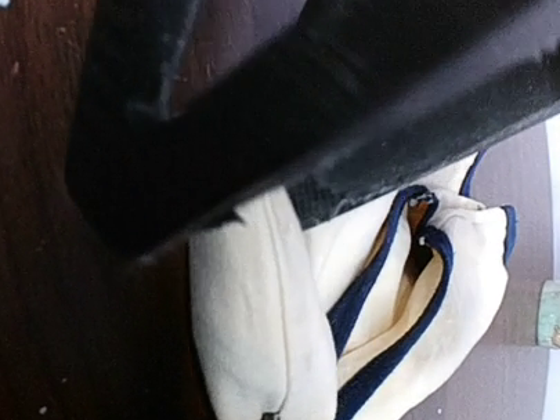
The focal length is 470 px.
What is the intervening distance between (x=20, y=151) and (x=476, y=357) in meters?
0.262

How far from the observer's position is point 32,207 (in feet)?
0.219

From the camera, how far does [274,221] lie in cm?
8.3

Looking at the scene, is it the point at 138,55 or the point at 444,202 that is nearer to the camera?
the point at 138,55

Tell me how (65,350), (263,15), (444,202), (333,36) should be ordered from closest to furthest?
(333,36) → (65,350) → (263,15) → (444,202)

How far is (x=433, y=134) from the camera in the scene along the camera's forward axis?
0.079m

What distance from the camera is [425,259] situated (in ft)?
0.481

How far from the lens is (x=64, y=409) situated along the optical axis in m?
0.069

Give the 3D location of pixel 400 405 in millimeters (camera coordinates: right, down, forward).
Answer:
(39, 62, 138)

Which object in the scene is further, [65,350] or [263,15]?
[263,15]

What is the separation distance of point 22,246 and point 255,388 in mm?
48

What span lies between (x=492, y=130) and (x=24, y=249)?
0.082m

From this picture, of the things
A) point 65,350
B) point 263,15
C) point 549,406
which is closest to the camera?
point 65,350

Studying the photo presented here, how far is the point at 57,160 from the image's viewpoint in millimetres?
70

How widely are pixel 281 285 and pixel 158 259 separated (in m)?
0.024

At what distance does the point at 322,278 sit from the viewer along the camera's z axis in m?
0.113

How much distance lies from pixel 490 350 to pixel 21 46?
303 millimetres

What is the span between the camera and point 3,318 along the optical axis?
0.204 feet

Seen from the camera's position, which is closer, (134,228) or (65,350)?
(134,228)

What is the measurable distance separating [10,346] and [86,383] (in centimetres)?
1.6

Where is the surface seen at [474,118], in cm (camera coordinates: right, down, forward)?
(3.4, -1.6, 7.7)

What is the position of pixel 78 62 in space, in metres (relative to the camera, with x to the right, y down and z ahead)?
(-0.034, -0.025, 0.072)

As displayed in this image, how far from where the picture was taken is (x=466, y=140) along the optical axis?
0.079 m
